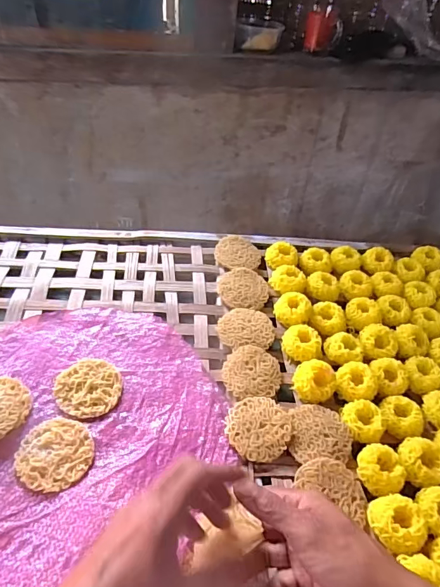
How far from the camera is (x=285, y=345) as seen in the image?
0.549 metres

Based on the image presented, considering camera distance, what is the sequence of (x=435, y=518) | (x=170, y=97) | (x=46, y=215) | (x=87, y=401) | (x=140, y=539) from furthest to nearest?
1. (x=46, y=215)
2. (x=170, y=97)
3. (x=87, y=401)
4. (x=435, y=518)
5. (x=140, y=539)

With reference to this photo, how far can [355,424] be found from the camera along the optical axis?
0.478m

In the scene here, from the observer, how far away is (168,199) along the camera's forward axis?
106.9cm

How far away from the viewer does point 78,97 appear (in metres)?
0.881

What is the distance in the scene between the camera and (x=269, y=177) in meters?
1.093

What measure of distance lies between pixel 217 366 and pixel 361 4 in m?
0.970

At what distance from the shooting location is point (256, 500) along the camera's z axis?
325mm

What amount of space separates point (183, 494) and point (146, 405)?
0.210m

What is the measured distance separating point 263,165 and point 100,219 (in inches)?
17.09

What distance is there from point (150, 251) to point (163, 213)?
1.482 ft

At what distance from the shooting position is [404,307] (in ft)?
2.035

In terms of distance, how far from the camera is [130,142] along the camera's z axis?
962 mm

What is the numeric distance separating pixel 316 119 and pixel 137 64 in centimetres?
43.1

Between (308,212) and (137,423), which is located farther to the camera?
(308,212)

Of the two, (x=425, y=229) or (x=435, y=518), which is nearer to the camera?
(x=435, y=518)

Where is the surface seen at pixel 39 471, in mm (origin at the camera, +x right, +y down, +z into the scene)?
(-179, 176, 420)

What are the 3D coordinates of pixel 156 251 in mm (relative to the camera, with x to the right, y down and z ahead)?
(-100, -66, 665)

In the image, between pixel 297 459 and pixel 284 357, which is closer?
pixel 297 459

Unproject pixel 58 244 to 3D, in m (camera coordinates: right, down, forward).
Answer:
(-0.249, -0.076, 0.656)

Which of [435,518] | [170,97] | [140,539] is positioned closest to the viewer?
[140,539]

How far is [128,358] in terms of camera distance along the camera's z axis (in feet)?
1.716

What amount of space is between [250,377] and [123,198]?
2.291 feet
